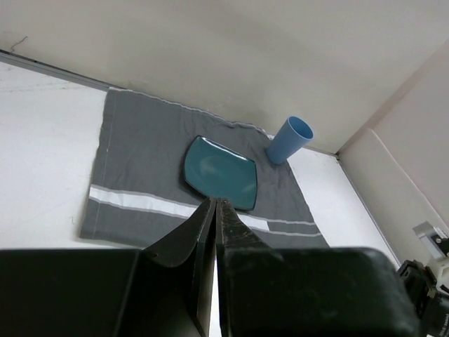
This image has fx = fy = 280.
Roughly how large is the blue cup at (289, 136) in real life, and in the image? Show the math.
Actual size: about 13.9 cm
Edge pixels: (267, 155), (306, 123)
Apparent size = sqrt((306 - 267)^2 + (155 - 123)^2) = 50 px
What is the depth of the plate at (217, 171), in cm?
65.9
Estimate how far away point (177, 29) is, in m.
0.616
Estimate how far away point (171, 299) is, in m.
0.049
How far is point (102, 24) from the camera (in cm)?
57.6
